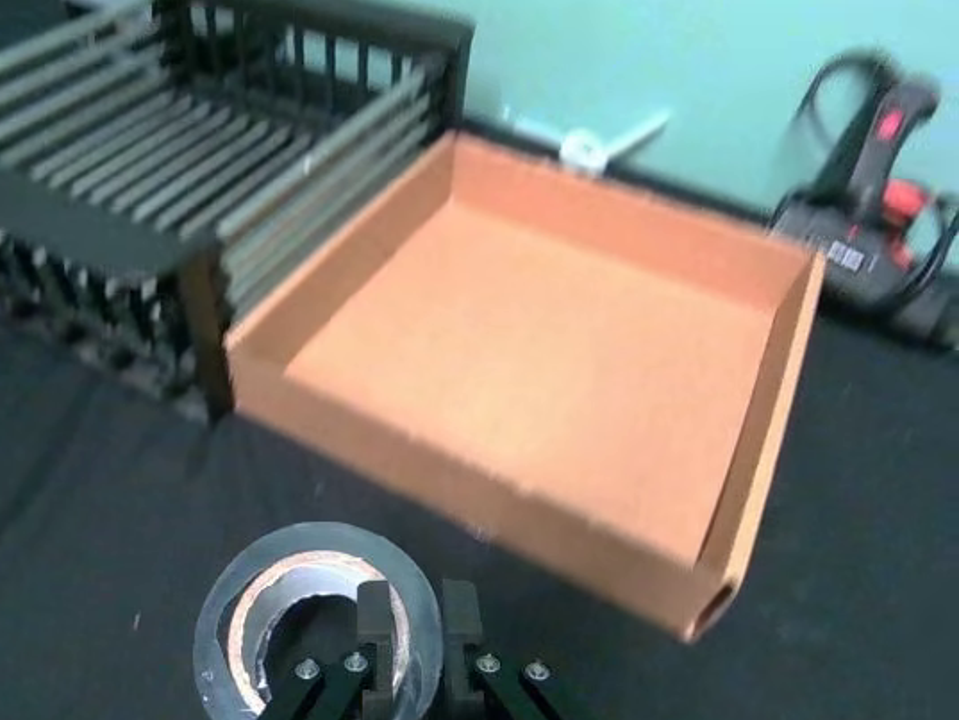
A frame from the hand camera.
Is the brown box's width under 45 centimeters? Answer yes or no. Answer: Yes.
